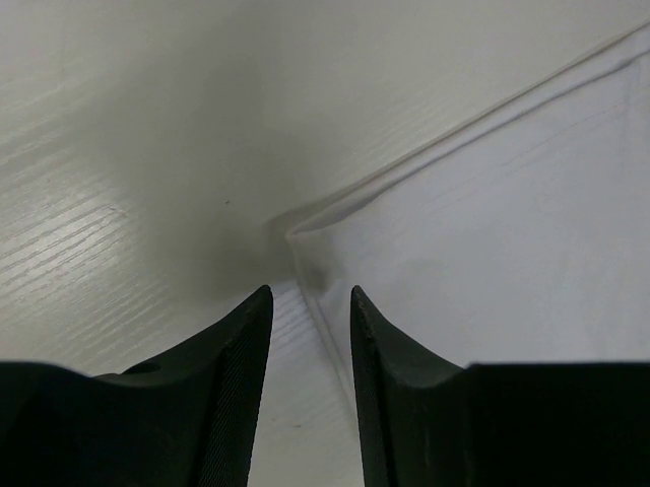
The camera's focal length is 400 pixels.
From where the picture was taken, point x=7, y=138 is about 0.12 meters away.
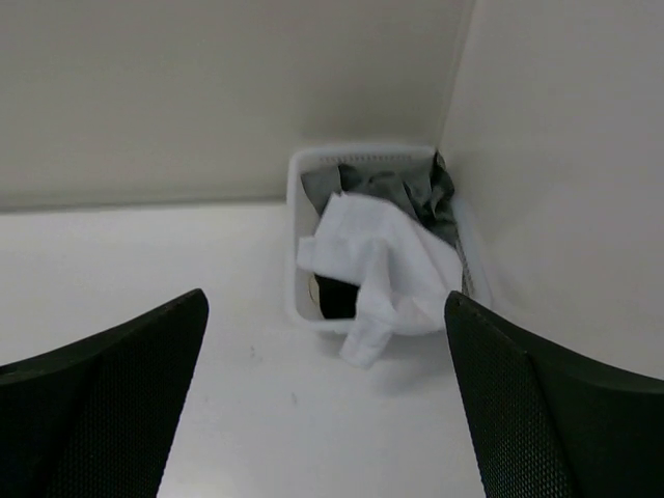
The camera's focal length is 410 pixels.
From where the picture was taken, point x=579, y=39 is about 0.32 meters away.
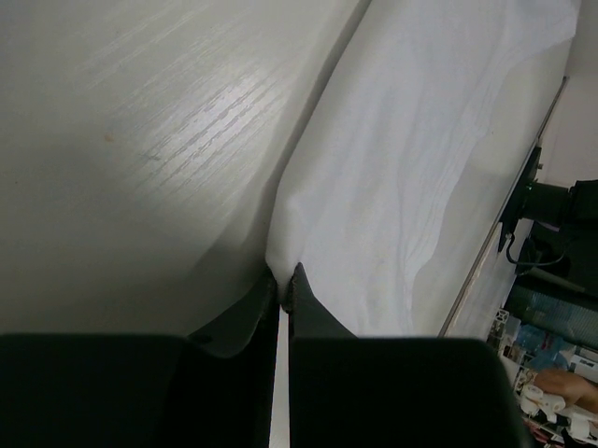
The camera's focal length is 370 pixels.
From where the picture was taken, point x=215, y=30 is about 0.10 meters away.
